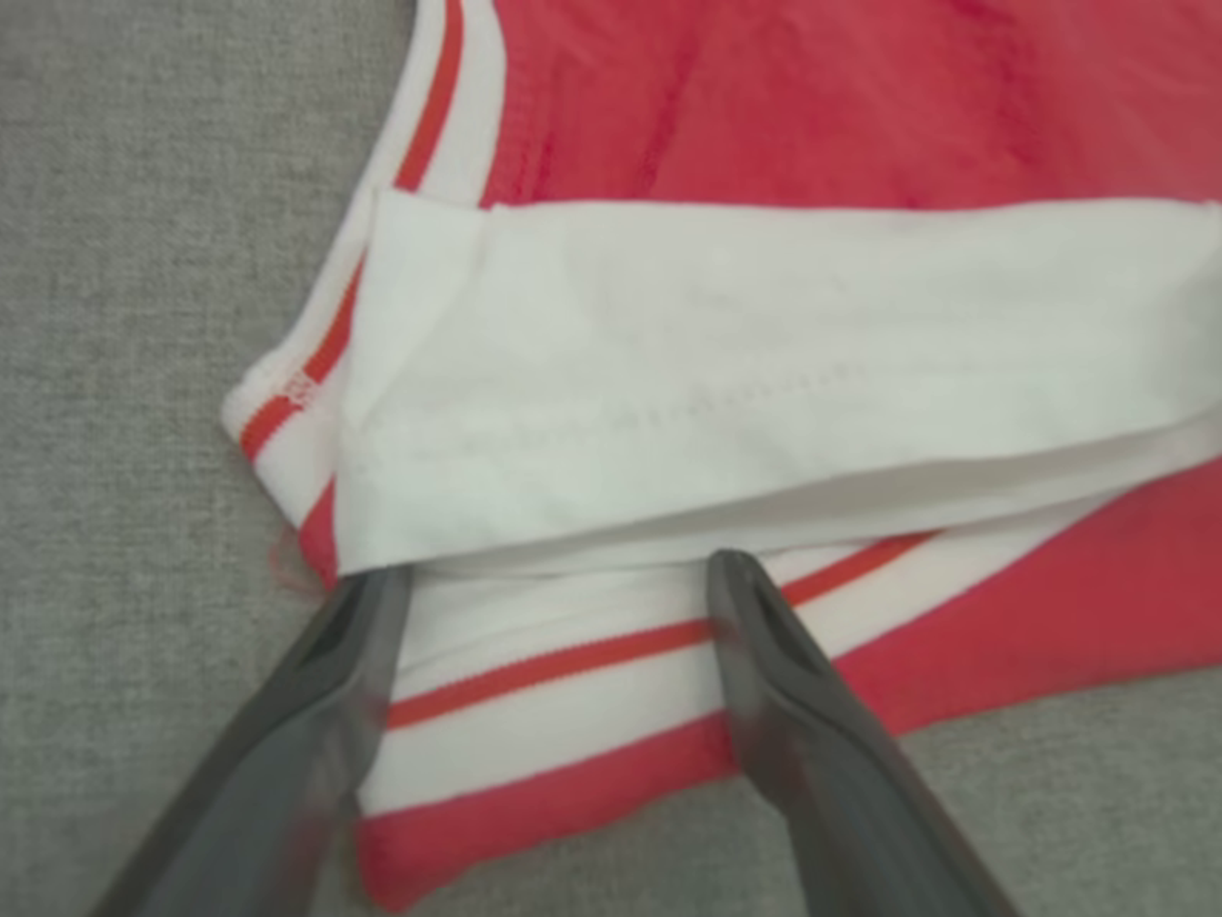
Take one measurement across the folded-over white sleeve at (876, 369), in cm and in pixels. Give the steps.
Actual size ≈ 4.7 cm
Edges: (875, 534), (878, 211)
Size in pixels = √((878 − 875)² + (534 − 211)²) = 323 px
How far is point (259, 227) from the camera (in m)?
0.111
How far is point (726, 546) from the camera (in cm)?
10.5
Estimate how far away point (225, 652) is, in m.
0.093
